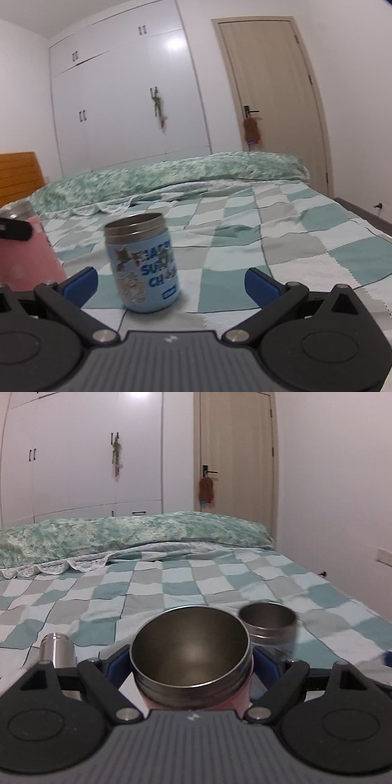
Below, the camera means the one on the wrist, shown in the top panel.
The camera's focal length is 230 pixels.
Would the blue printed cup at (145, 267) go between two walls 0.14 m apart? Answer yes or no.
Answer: yes
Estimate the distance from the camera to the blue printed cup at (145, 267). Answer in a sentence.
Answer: I'd estimate 0.24 m.
